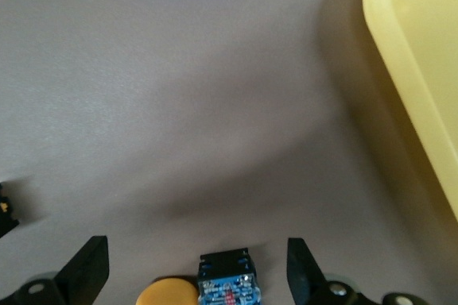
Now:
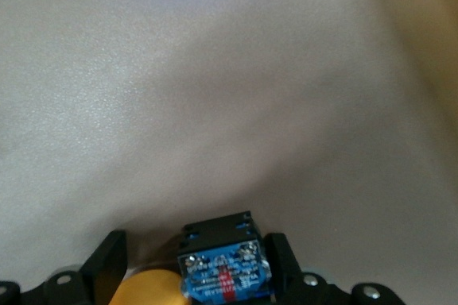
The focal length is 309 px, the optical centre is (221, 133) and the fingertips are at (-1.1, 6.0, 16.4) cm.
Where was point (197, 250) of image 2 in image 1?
[211, 278]
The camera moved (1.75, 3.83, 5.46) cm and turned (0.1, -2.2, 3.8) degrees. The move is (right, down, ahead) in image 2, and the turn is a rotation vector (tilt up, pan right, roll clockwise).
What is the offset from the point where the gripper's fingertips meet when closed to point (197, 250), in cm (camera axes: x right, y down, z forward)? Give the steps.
In image 1: (211, 278)
Lens distortion: small
Without the rotation = (211, 278) rotated by (-0.1, 2.2, -3.8) degrees = (233, 279)
Disparity in x = 233 - 197 = 36 px
Pixels from centre = 233 - 221 = 12 px
Depth = (focal length * move right - pixels from centre * move ahead) / disparity = (309 * 1.75 - 12 * 5.46) / 36 = (540.75 - 65.52) / 36 = 475.23 / 36 = 13.2 cm
Right of the camera = (x - centre x) * depth / focal length = (197 - 221) * 13.2 / 309 = -1.0 cm
Down from the camera = (y - centre y) * depth / focal length = (250 - 133) * 13.2 / 309 = 5.0 cm
From the fingertips = (right, down, depth) - fingertips = (-1.0, 5.0, 13.2) - (-1.1, 6.0, 16.4) = (0.1, -1.0, -3.2) cm
Between the fingers? maybe
